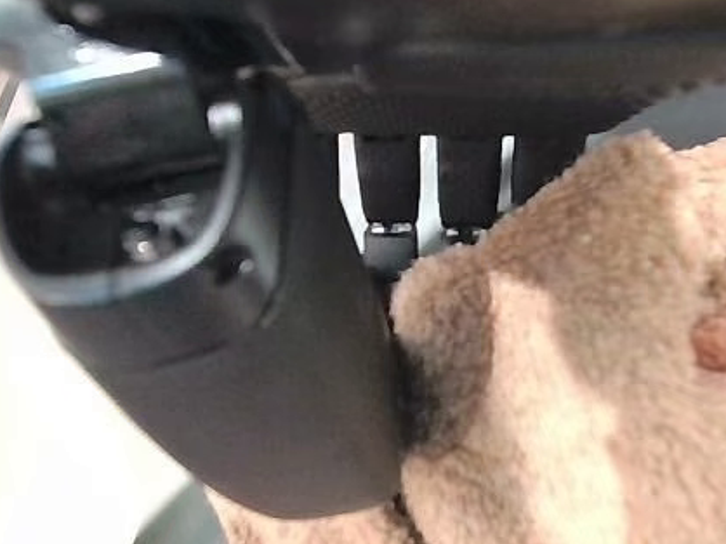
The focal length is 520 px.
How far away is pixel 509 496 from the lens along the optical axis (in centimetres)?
7.4

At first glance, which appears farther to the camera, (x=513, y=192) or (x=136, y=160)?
(x=513, y=192)

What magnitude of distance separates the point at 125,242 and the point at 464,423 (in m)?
0.051

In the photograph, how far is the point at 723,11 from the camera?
4.6cm

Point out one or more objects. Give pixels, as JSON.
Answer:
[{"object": "plush fabric", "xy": [634, 400]}]

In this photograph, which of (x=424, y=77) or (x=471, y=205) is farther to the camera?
(x=471, y=205)

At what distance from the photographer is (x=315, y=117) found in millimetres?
81

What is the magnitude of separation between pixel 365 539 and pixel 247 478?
0.84 inches

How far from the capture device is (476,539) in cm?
7.5

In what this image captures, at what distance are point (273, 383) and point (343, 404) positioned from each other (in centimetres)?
1.2

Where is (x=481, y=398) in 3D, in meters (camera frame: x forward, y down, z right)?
(0.076, 0.018, 0.017)

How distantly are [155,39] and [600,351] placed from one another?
6.5cm

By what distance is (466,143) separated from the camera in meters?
0.097

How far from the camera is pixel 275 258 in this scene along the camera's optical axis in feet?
0.215

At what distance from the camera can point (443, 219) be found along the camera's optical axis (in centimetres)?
12.8

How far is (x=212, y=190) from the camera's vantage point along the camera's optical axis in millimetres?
63

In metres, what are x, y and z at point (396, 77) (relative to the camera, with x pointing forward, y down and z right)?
(0.060, -0.023, 0.004)
